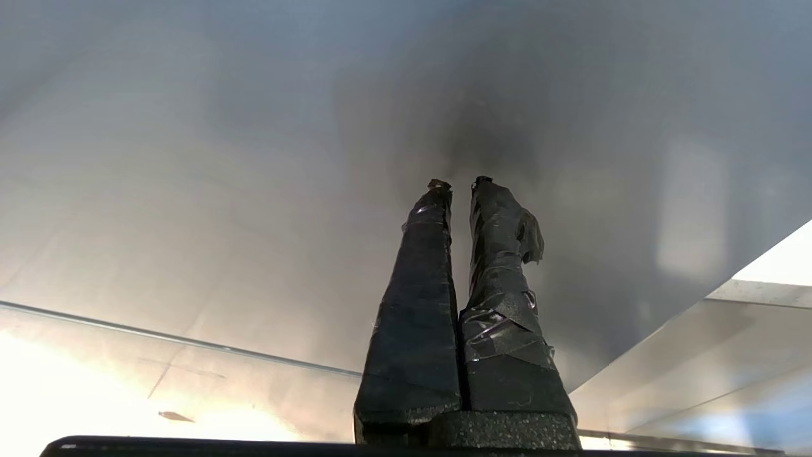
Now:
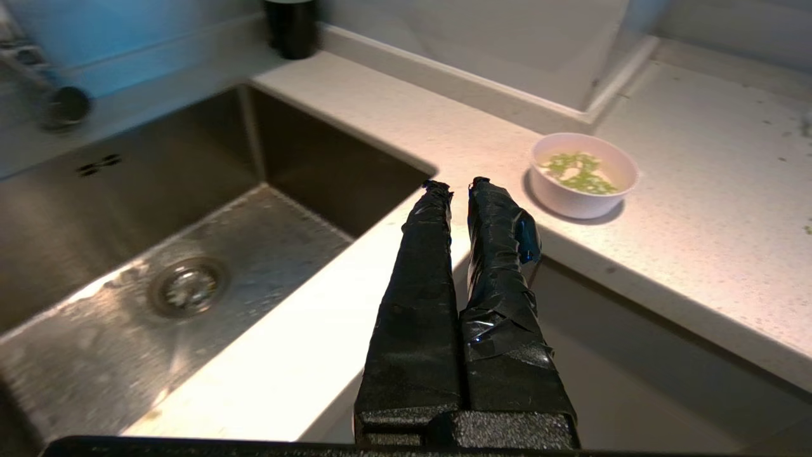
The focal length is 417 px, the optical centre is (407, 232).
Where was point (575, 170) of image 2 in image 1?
out of view
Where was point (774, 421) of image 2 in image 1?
out of view
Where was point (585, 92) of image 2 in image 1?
out of view
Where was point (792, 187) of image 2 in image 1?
out of view
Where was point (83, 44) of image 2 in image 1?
out of view
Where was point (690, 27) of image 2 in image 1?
out of view
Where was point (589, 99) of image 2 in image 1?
out of view
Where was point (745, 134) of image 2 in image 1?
out of view
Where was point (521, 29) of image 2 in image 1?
out of view
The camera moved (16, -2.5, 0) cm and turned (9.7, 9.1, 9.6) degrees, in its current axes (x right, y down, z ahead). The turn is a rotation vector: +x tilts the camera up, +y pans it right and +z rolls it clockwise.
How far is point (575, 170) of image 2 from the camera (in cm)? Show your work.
In image 1: out of view, so can't triangulate
Depth by eye: about 48.3 cm
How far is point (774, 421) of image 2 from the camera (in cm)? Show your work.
In image 1: out of view, so can't triangulate
Depth by eye: about 42.6 cm
